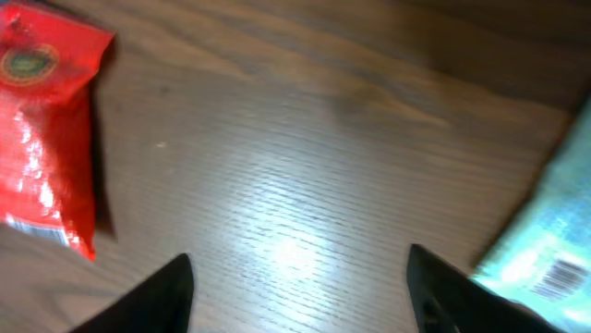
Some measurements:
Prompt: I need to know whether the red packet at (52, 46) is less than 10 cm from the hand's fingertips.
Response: no

